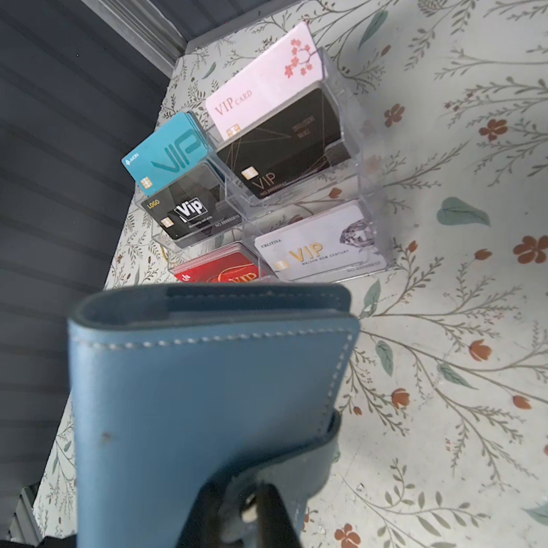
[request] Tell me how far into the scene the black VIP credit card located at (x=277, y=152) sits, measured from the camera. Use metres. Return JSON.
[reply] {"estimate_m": 0.246}
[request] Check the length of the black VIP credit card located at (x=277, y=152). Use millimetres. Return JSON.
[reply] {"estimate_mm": 81}
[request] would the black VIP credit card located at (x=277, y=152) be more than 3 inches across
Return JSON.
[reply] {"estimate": false}
